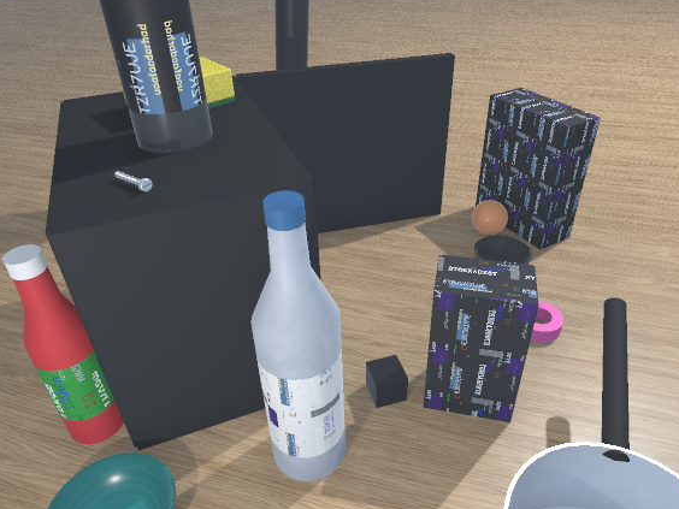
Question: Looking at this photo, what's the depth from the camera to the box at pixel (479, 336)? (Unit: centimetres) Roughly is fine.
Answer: 52 cm

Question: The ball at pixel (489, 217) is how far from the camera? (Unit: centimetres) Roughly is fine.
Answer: 84 cm

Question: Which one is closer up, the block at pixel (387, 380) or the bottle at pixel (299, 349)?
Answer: the bottle

